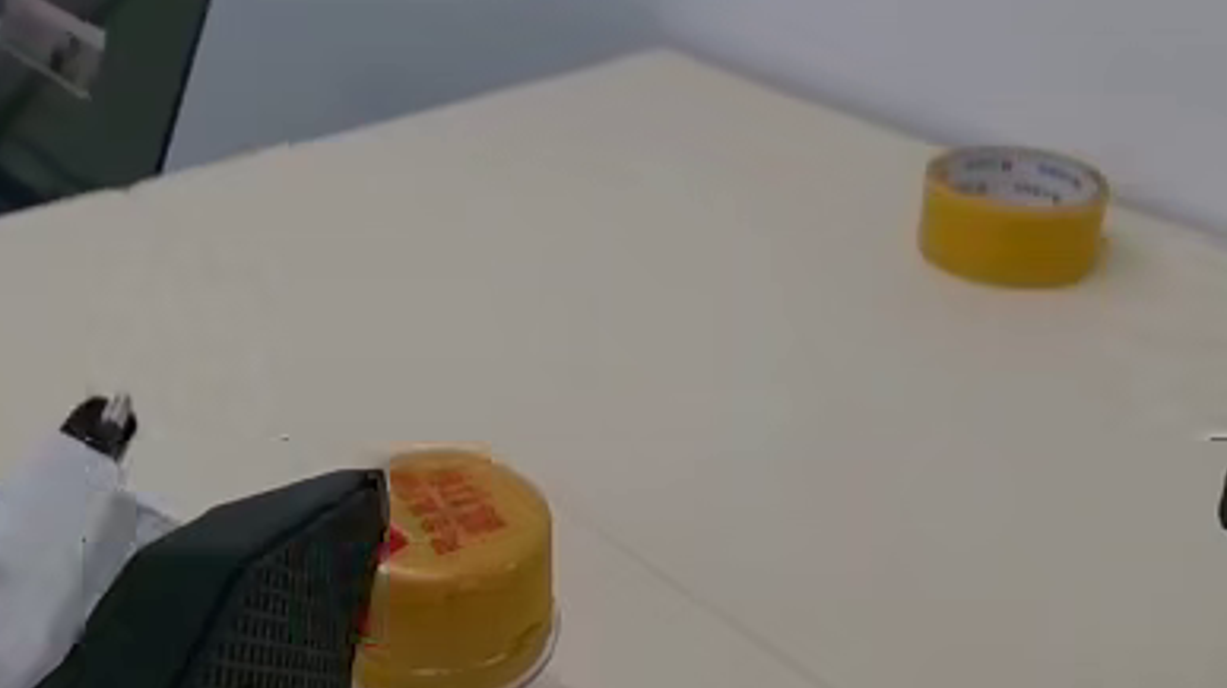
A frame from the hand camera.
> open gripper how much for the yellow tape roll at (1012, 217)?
Around 8.4 cm.
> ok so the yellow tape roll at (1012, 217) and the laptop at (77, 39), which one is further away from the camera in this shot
The laptop.
